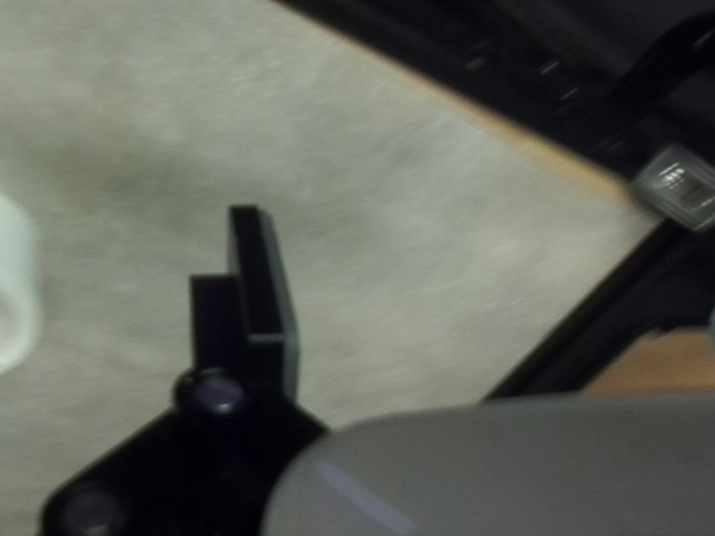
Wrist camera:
distance point (175, 94) to point (21, 186) (cm)	6.4
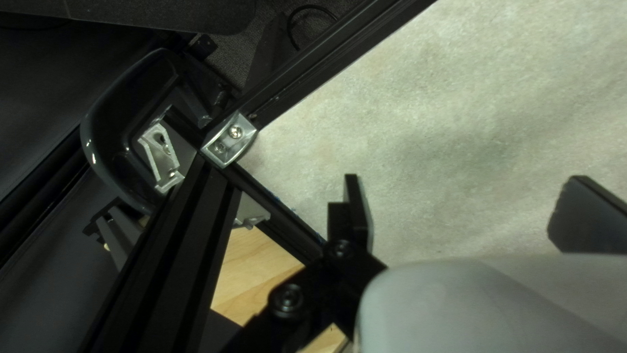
distance point (181, 116) to point (28, 267) (cm)	39.3
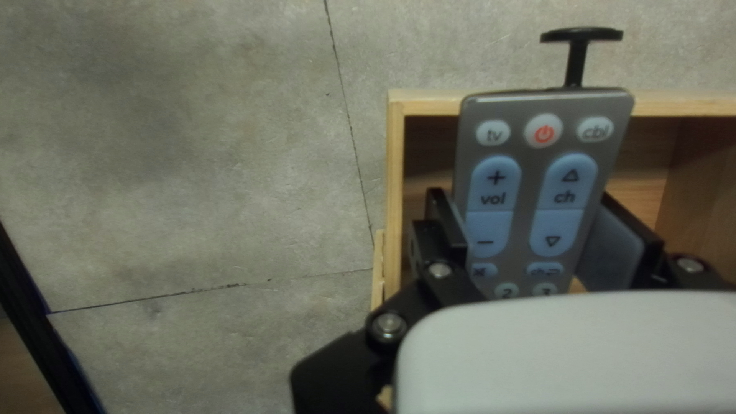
distance point (683, 397) to point (553, 276) (cm)	9.0
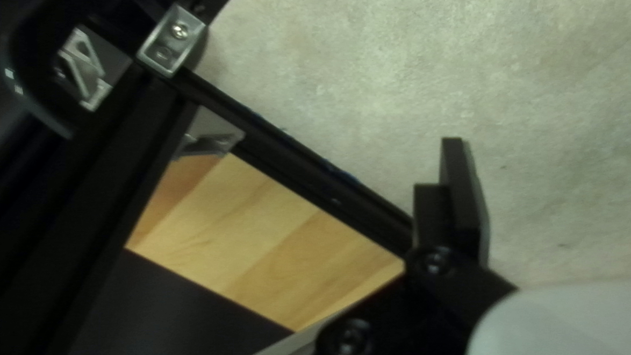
distance point (349, 104) to point (546, 278) (cm)	20.7
